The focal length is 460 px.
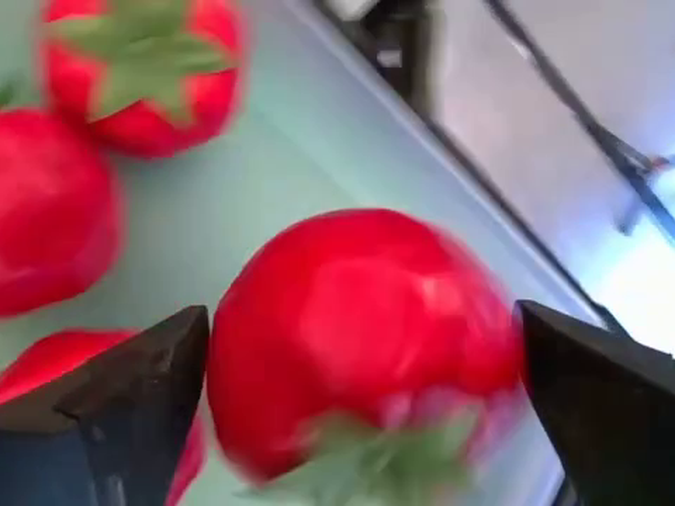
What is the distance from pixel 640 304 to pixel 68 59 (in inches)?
76.79

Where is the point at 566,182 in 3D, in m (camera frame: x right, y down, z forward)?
(0.766, -0.239, 1.581)

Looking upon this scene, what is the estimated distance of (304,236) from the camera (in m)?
0.100

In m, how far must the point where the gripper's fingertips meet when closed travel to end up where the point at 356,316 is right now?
0.022

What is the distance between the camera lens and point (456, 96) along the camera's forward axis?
55.67 inches

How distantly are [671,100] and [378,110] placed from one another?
2.197m

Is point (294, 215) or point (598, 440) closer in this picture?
point (598, 440)

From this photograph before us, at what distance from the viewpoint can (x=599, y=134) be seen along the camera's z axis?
1689mm

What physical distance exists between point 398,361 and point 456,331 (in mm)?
14

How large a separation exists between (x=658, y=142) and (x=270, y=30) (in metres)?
2.079

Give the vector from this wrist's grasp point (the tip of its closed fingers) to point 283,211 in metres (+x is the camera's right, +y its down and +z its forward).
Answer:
(-0.029, -0.038, 0.101)

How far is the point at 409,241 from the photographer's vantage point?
0.324 ft

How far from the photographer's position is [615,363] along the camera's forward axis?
0.077m

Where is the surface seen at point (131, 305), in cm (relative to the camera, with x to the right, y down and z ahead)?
(-8.1, 2.1, 17.4)

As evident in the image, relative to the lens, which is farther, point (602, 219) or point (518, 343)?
point (602, 219)

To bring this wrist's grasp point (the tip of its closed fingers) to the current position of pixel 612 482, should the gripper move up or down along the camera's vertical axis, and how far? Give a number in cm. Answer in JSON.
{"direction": "down", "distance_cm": 2.0}

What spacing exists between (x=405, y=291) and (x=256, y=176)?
5.24 inches

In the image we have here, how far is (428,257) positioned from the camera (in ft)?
0.316

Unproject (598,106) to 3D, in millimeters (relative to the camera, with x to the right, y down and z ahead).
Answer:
(937, -530, 1696)

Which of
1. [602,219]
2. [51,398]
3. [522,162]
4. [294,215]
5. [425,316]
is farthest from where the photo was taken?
[602,219]

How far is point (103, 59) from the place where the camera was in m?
0.127

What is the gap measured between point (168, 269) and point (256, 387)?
0.350 ft

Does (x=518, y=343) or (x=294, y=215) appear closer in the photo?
(x=518, y=343)

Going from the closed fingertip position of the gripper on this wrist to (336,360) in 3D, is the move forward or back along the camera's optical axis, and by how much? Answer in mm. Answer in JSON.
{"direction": "back", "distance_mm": 24}

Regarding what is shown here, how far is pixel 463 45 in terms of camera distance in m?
1.449

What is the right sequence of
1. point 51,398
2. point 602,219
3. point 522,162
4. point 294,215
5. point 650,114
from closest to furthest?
point 51,398
point 294,215
point 522,162
point 602,219
point 650,114

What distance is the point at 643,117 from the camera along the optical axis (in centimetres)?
180.5
